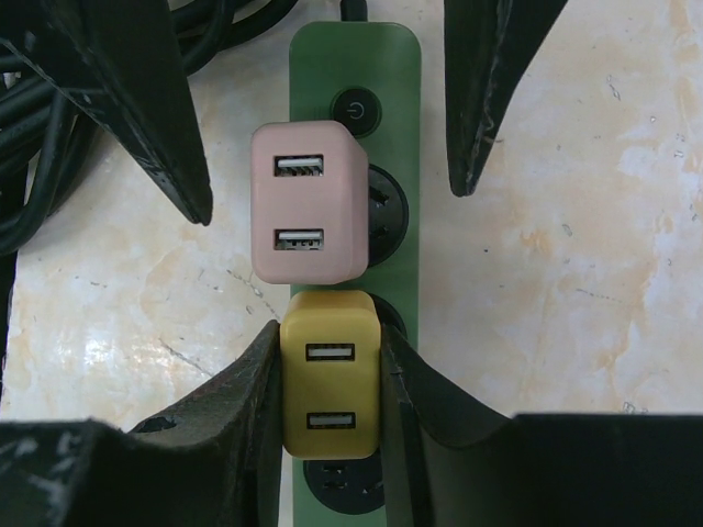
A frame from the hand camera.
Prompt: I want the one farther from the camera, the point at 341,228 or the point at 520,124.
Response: The point at 520,124

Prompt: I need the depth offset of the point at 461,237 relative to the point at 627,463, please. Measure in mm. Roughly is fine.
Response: About 166 millimeters

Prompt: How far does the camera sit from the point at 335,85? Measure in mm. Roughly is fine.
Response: About 162 millimeters

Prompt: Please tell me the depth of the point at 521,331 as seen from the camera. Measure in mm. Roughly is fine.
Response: About 203 millimeters

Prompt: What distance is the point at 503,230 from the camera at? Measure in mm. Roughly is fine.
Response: About 200 millimeters

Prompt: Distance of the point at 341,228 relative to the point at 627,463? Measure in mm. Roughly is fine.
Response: About 89 millimeters

